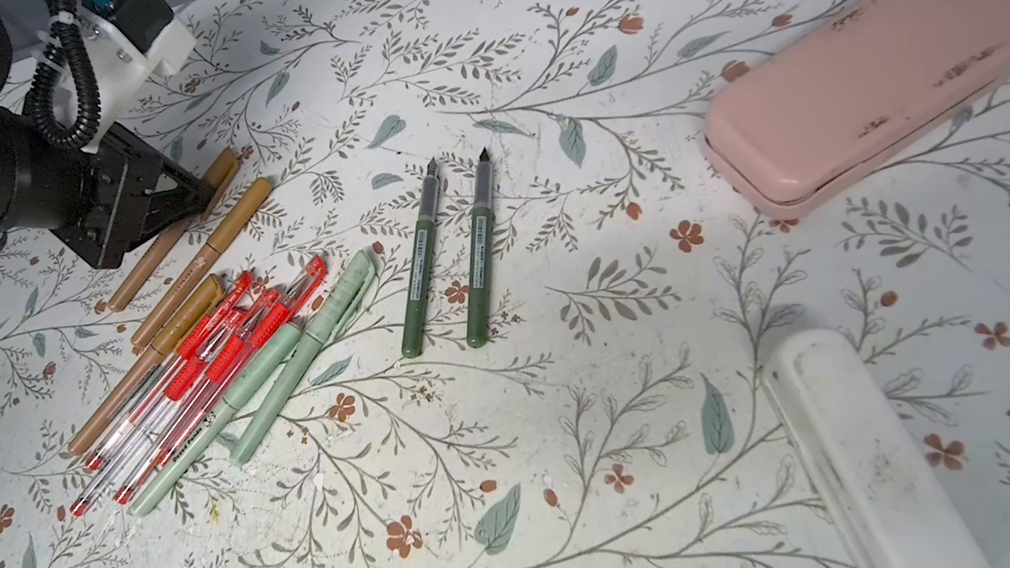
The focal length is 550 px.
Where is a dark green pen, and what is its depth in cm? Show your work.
Pixel: (485, 169)
Edges: (476, 347), (484, 148)
Apparent span = √((484 − 476)² + (347 − 148)²) = 199 px
Physical span ≈ 12.1 cm
Distance = focal length × physical span / apparent span = 550 × 12.1 / 199 = 33.4 cm
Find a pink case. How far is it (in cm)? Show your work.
Pixel: (949, 29)
Edges: (852, 3), (933, 126)
Apparent span = √((933 − 852)² + (126 − 3)²) = 147 px
Physical span ≈ 7.3 cm
Distance = focal length × physical span / apparent span = 550 × 7.3 / 147 = 27.3 cm
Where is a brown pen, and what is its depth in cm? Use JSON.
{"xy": [234, 223], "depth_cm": 38.3}
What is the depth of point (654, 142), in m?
0.321
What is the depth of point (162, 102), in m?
0.477
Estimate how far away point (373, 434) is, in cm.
30.5
